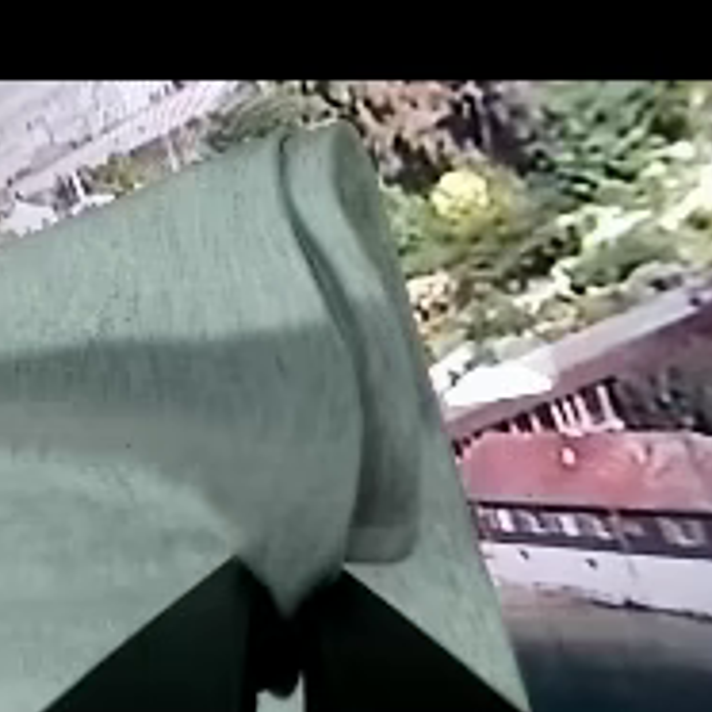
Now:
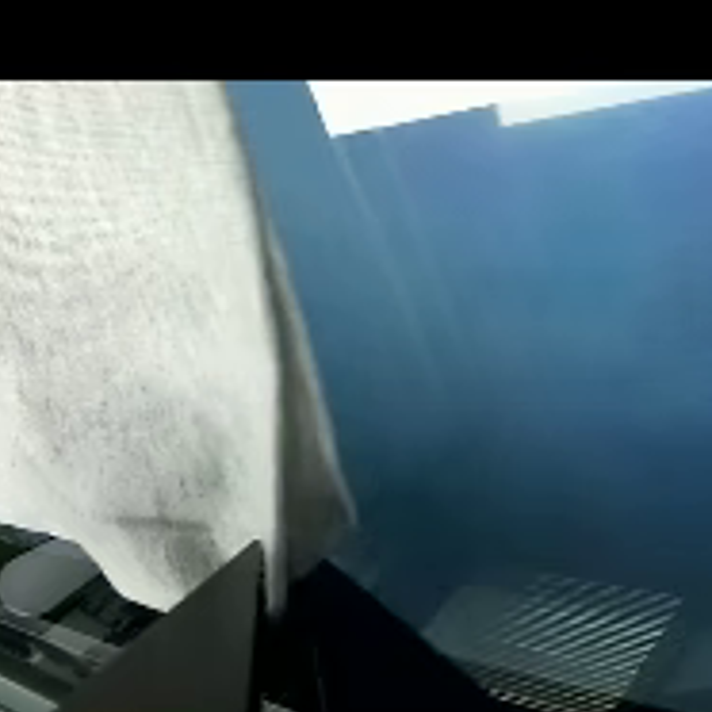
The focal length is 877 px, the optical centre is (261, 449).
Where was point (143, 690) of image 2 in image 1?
on the gripper
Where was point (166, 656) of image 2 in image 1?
on the gripper
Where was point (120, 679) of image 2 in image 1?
on the gripper
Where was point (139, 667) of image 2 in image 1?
on the gripper
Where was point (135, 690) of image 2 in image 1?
on the gripper
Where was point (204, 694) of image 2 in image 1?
on the gripper
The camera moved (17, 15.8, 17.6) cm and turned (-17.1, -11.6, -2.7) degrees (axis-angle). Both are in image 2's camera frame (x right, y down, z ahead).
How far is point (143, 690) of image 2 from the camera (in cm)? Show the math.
In image 1: it moves with the camera, so can't triangulate
Depth by eye ≈ 10.5 cm
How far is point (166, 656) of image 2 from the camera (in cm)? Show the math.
In image 1: it moves with the camera, so can't triangulate
Depth by eye ≈ 11.4 cm
